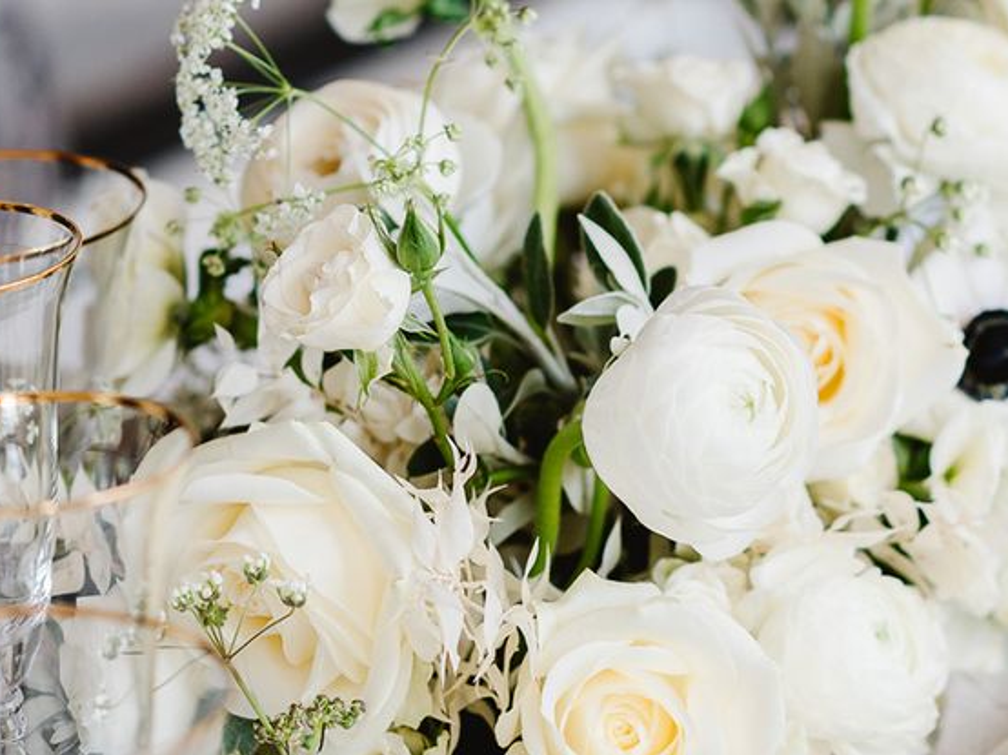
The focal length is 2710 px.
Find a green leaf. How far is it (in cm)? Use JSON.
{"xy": [537, 273], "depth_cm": 90.4}
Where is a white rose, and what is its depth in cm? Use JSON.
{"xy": [326, 553], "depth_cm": 78.2}
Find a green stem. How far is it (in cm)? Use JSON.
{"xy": [539, 146], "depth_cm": 94.7}
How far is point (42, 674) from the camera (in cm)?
70.9
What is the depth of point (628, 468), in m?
0.776
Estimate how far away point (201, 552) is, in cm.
78.7
